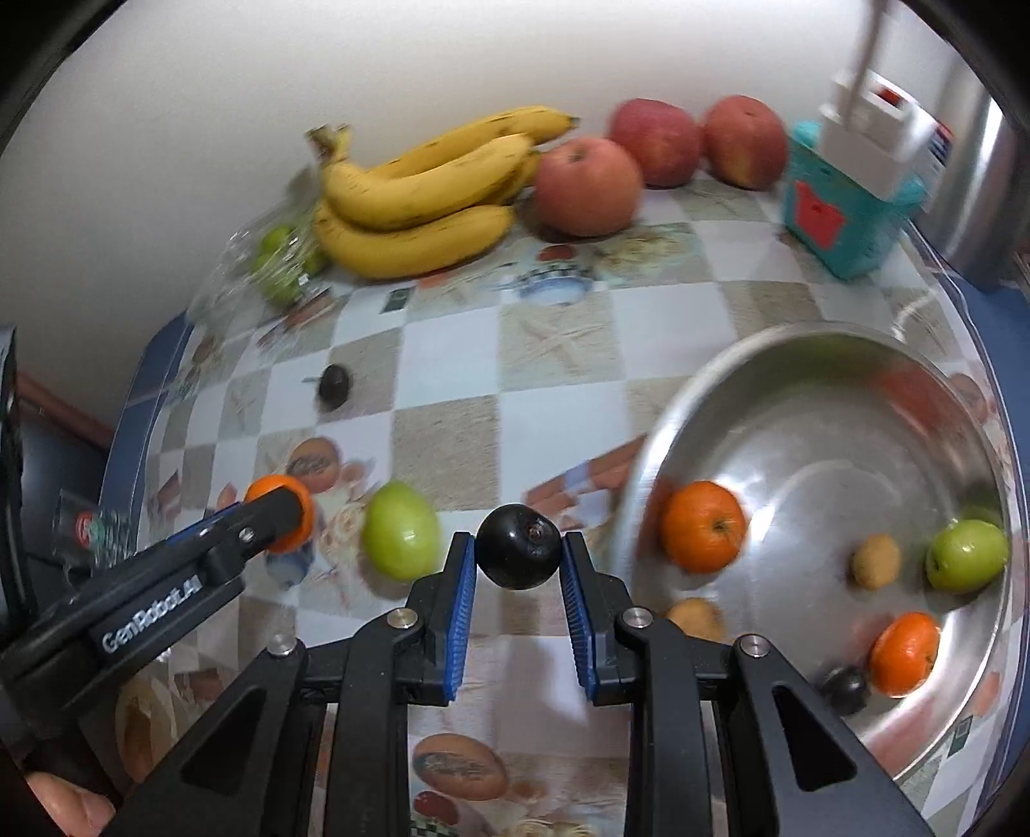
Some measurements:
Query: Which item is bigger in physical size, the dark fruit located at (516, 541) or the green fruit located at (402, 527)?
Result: the green fruit
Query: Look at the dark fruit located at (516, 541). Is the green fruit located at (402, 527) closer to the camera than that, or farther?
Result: farther
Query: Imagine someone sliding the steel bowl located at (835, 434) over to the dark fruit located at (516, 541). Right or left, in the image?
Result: left
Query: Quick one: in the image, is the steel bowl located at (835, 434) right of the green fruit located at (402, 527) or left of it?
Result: right
